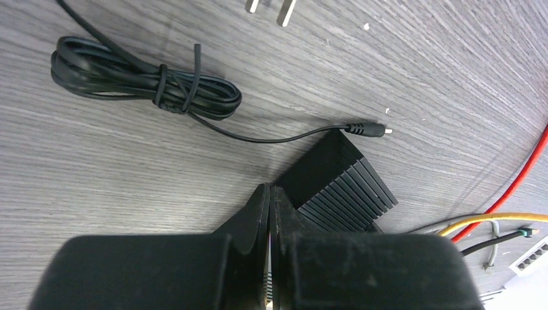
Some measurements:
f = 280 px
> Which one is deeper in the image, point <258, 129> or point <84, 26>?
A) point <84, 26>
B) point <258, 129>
B)
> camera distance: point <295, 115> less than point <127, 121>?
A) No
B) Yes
A)
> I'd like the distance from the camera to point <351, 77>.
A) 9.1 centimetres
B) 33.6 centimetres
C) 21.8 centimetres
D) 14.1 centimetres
D)
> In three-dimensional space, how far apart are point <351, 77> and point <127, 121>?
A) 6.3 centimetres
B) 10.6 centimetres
B)
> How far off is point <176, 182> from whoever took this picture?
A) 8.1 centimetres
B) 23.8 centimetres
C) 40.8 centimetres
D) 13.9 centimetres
D)
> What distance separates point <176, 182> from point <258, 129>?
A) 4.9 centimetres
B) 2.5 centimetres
A)
